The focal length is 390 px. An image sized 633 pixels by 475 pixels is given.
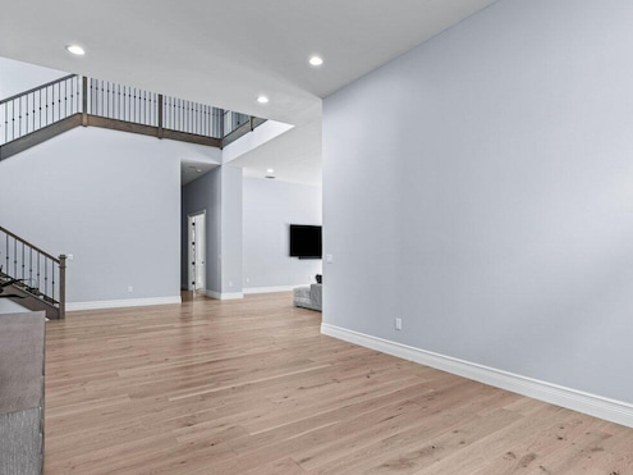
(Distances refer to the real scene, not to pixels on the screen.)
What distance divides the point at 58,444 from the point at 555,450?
109 inches

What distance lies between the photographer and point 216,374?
11.2ft

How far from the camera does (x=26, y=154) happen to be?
6.77 m

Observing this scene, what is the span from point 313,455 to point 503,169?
2507mm

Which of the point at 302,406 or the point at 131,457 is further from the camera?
the point at 302,406

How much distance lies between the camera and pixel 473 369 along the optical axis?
3270mm

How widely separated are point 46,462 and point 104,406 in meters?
0.76

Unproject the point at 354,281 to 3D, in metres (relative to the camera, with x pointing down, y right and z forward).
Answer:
(0.51, 0.46, 4.56)

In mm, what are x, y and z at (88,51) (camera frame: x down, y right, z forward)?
(-1915, -2348, 4024)

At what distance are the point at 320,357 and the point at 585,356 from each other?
2276mm

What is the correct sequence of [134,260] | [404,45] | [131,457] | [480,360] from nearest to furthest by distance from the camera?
[131,457] → [480,360] → [404,45] → [134,260]

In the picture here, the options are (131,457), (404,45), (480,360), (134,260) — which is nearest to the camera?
(131,457)

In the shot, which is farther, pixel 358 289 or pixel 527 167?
pixel 358 289

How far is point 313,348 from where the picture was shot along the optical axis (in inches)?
170

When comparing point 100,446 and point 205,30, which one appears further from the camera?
point 205,30

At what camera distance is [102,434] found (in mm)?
2295

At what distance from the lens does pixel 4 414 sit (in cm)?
86

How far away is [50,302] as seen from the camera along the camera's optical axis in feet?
20.3

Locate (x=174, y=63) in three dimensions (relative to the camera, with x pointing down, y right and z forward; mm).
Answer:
(-1911, -1557, 4276)

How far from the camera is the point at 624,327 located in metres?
2.43

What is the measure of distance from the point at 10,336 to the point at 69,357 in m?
2.71

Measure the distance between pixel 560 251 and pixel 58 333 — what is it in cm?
578

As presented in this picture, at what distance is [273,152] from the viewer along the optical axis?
7.75m
